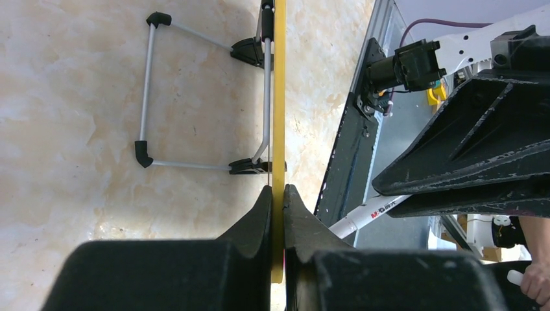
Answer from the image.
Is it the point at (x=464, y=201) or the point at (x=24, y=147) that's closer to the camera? The point at (x=464, y=201)
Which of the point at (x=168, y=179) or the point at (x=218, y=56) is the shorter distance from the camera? The point at (x=168, y=179)
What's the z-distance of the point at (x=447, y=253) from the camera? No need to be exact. About 3 centimetres
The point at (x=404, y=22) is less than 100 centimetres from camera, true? Yes
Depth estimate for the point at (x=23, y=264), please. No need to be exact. About 20 centimetres
